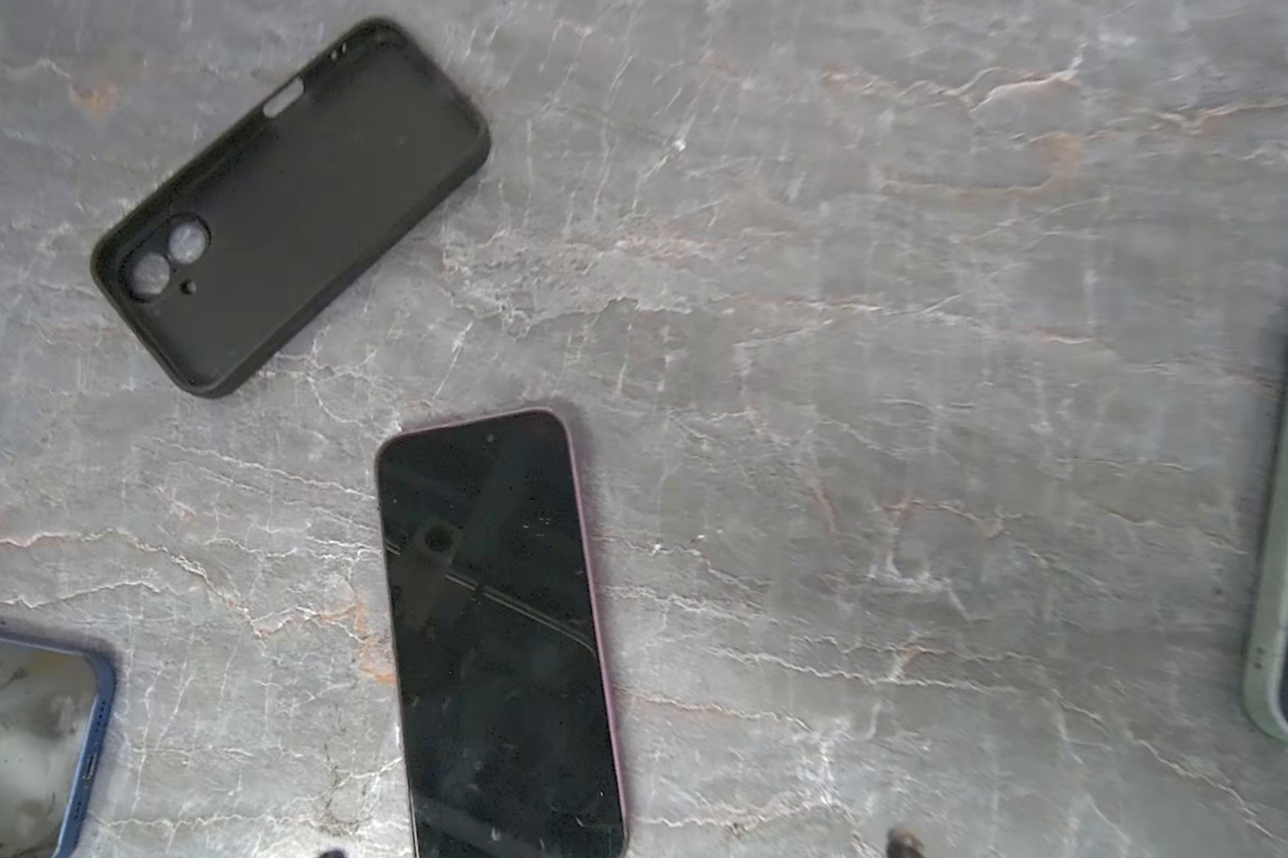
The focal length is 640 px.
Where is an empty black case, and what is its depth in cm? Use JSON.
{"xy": [289, 205], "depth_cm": 25.1}
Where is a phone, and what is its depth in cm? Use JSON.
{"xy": [501, 648], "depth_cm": 21.5}
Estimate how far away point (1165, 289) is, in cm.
22.6
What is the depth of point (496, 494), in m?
0.222
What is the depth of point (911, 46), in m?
0.247
